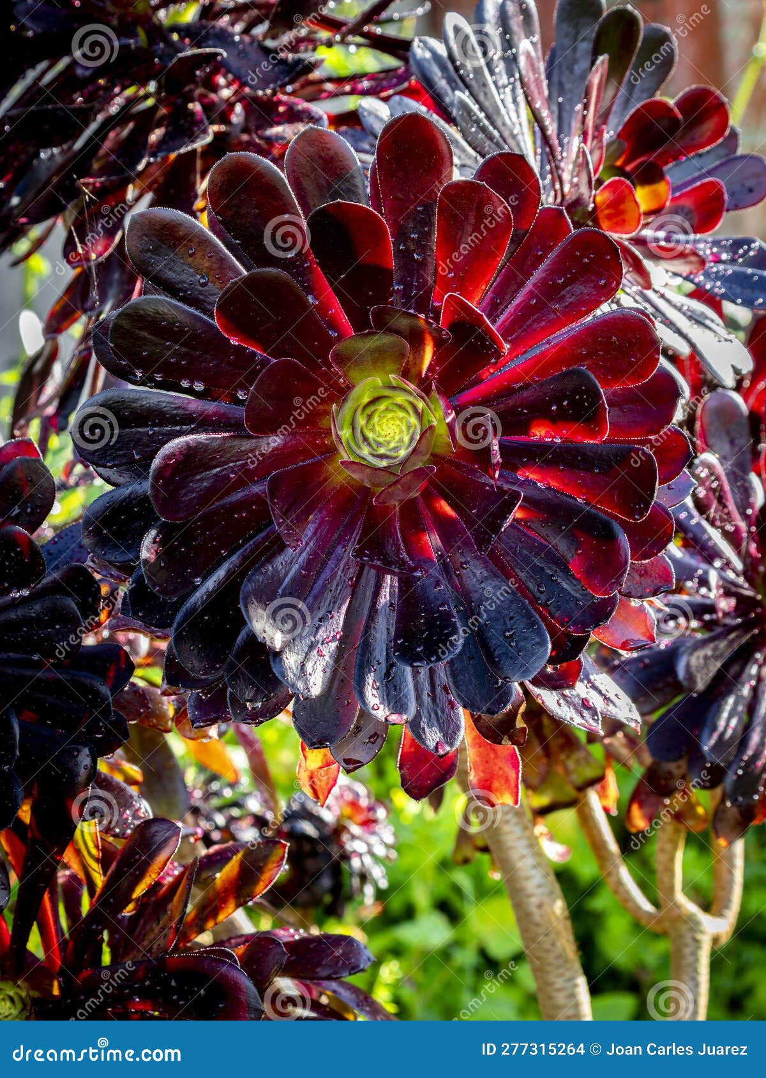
In reality, the black aeonium rosette located at x=382, y=444 is nineteen centimetres wide.
The distance from the camera to the orange-tinted leaf located at x=124, y=884 is forty-seven centimetres.
Between the thick beige stem located at x=539, y=913 and the black aeonium rosette located at x=382, y=444, the object deeper in the scene is the thick beige stem.
The spiral center of succulent located at x=383, y=421 lies at roughly forty centimetres from the camera.
A gripper closing on the thick beige stem located at x=539, y=913 needs an opening of about two centimetres.
